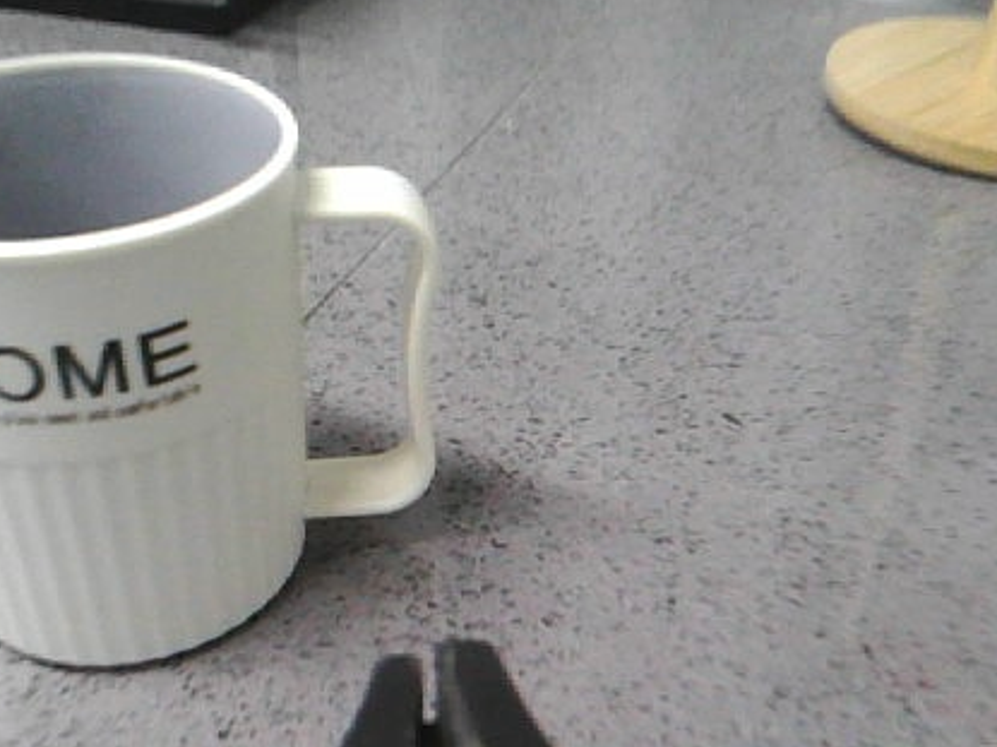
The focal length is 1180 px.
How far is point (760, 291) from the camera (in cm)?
35.4
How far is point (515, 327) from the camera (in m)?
0.336
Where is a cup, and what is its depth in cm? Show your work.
Position in the image: (94, 176)
Edges: (51, 57), (270, 596)
Size in the image = √((270 - 51)² + (596 - 57)²) = 582 px
Physical size ≈ 11.2 cm
Distance from the camera = focal length · physical size / size in the image = 1180 · 11.2 / 582 = 22.7 cm
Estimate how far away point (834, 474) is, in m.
0.286
